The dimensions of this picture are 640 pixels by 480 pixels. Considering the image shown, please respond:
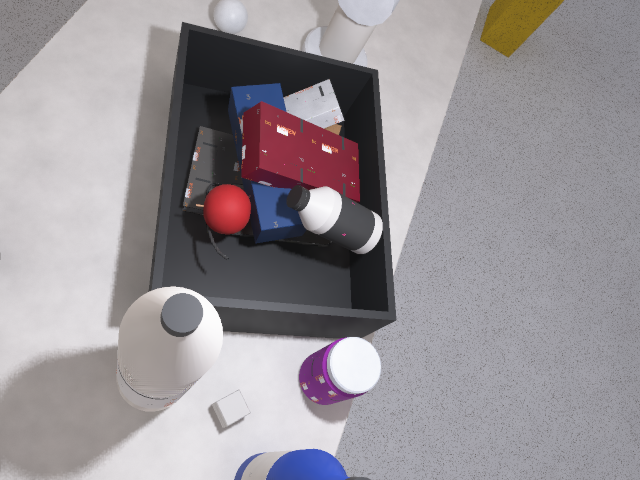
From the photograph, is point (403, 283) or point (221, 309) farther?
point (403, 283)

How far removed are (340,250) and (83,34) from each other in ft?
1.686

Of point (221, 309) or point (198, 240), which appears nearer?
point (221, 309)

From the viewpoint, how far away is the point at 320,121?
0.760m

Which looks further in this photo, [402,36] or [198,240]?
[402,36]

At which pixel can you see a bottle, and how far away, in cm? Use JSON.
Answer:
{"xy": [166, 346], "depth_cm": 40.9}

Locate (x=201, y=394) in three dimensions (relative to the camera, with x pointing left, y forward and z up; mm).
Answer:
(151, 669, -197)

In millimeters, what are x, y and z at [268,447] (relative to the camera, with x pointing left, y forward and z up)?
(66, 673, -265)

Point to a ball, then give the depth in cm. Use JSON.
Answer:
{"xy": [230, 16], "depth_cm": 85.6}

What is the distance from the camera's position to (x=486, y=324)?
1.680 m

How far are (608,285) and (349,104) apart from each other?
4.946 feet

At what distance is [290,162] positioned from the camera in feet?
2.194

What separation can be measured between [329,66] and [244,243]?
0.298 m

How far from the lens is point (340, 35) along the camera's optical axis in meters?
0.855

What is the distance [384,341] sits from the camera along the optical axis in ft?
5.030

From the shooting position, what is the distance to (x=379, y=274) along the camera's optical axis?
0.708 m

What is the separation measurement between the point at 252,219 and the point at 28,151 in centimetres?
31.4

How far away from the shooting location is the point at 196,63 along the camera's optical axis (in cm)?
79.0

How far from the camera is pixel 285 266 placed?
30.41 inches
